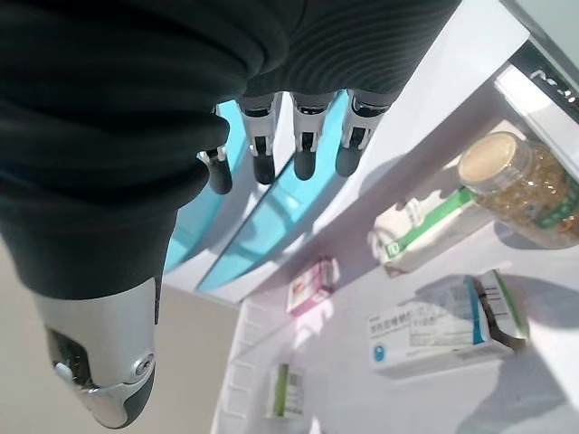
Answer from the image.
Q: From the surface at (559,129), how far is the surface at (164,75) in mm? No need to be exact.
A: 275
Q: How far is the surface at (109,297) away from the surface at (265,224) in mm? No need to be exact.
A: 264
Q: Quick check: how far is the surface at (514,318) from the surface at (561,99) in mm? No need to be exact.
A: 162
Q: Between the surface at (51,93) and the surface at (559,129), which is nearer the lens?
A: surface at (51,93)
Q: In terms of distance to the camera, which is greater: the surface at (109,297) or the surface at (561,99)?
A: surface at (561,99)
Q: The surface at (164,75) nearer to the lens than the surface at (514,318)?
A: Yes.
